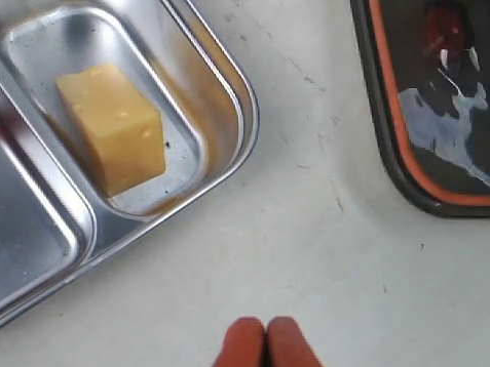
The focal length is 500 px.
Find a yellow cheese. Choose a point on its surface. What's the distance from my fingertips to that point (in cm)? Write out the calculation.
Where the fingertips would meet: pixel (266, 357), depth ≈ 12.0 cm
Yellow cheese: pixel (120, 123), depth ≈ 23.6 cm
Ahead = object depth - fingertip depth = 23.6 - 12.0 = 11.6 cm
Right of the fingertips ≈ -6.6 cm
Down from the fingertips ≈ -7.8 cm
Distance = sqrt(ahead^2 + right^2 + down^2) = sqrt(11.6^2 + (-6.6)^2 + (-7.8)^2) = 15.5 cm
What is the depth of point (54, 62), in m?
0.277
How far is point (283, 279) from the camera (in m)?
0.287
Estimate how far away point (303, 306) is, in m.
0.288
